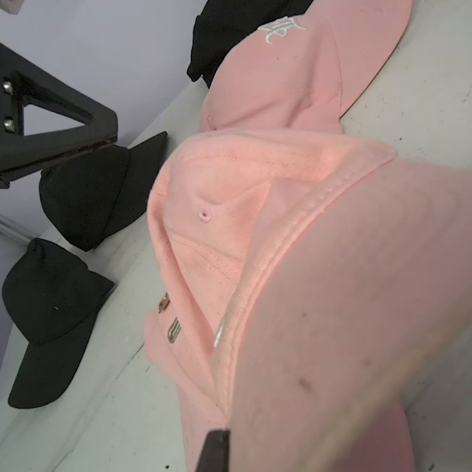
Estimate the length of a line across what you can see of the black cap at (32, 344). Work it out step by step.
Physical size ~ 20.7 cm
Edge pixels: (8, 400), (71, 254)
Size in the image = sqrt((71 - 8)**2 + (400 - 254)**2) = 159 px
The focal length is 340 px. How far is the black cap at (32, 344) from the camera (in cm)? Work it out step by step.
Depth = focal length * physical size / size in the image = 340 * 20.7 / 159 = 44.3 cm
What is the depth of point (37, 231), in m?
0.82
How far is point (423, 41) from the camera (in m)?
0.32
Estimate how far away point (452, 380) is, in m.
0.19
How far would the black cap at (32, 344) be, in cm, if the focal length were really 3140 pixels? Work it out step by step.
Depth = focal length * physical size / size in the image = 3140 * 20.7 / 159 = 408.8 cm
